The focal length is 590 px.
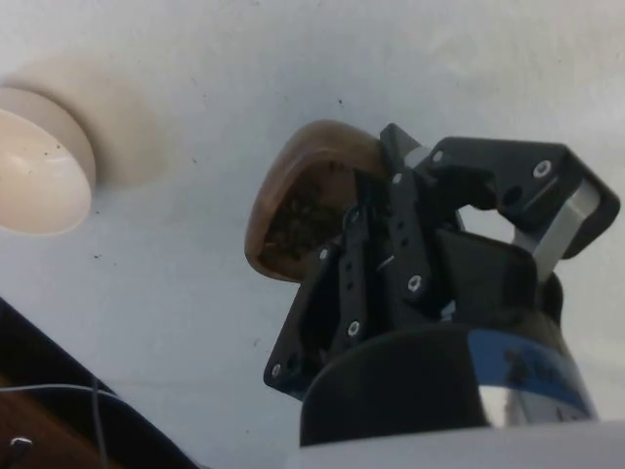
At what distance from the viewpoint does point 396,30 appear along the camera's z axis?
0.371 metres

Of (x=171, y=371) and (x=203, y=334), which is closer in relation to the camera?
(x=203, y=334)

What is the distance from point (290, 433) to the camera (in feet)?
2.592

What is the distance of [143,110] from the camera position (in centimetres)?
43.6

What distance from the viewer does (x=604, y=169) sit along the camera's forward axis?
43.2 centimetres

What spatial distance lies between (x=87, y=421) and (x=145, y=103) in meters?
0.623

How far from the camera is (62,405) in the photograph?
85.7 cm

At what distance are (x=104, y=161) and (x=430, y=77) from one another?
26.1cm

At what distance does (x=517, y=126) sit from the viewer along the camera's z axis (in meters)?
0.413

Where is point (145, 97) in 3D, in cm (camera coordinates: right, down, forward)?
(-12.0, -10.6, 42.7)

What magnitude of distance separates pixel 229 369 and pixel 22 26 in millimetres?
424

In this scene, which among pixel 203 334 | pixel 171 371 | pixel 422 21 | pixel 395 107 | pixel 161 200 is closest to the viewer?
pixel 422 21

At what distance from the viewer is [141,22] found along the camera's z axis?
38.6 centimetres

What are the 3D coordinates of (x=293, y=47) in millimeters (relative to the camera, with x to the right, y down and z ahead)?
(-13, -128, 387)

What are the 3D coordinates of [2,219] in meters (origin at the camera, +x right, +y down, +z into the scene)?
(-0.240, -0.020, 0.462)

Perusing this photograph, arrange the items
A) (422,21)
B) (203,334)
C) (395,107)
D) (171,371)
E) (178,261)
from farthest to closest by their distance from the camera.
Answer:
(171,371) > (203,334) > (178,261) > (395,107) > (422,21)

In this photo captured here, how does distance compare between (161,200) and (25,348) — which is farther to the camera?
(25,348)

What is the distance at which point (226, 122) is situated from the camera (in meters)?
0.435

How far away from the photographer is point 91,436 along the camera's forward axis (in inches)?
36.17

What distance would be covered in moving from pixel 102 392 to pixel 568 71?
636 millimetres

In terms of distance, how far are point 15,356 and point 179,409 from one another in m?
0.215

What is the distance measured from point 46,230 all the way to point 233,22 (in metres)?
0.218

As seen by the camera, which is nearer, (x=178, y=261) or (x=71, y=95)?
(x=71, y=95)
